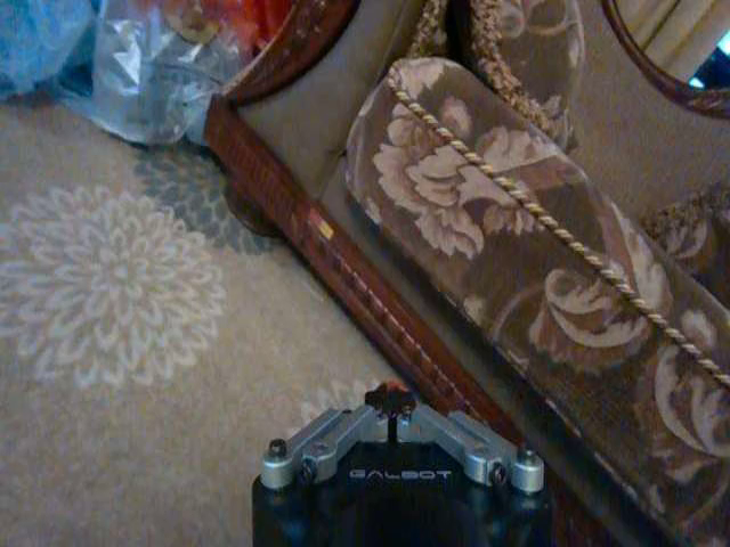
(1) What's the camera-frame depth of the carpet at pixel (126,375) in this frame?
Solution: Roughly 51.7 cm from the viewpoint.
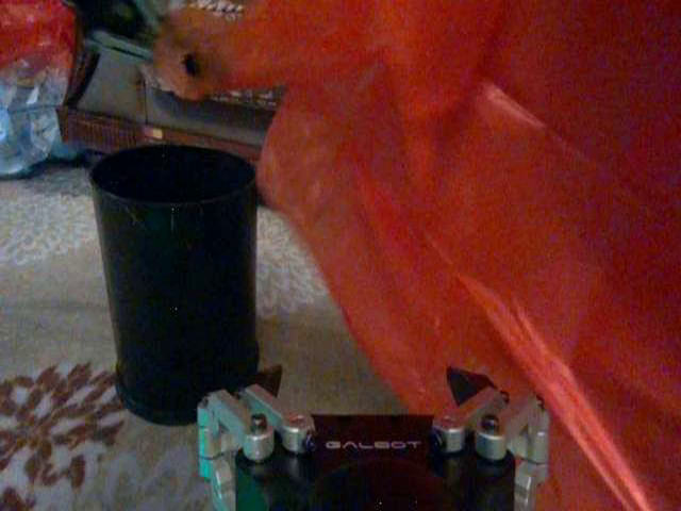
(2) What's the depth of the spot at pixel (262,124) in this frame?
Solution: Roughly 97.6 cm from the viewpoint.
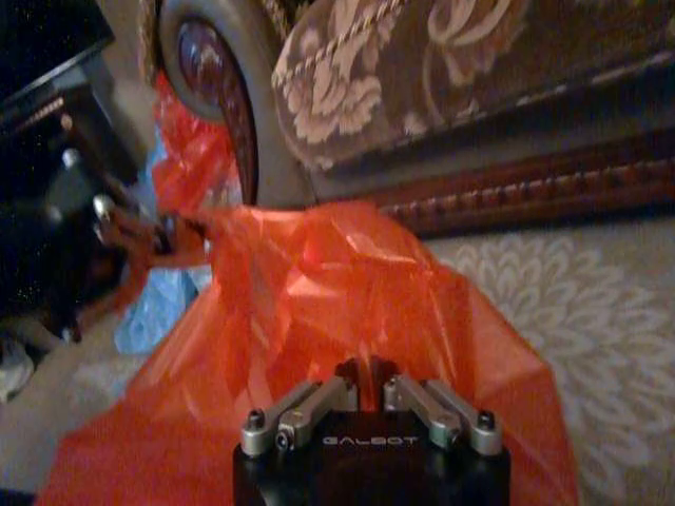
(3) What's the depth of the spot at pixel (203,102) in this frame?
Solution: Roughly 81.2 cm from the viewpoint.
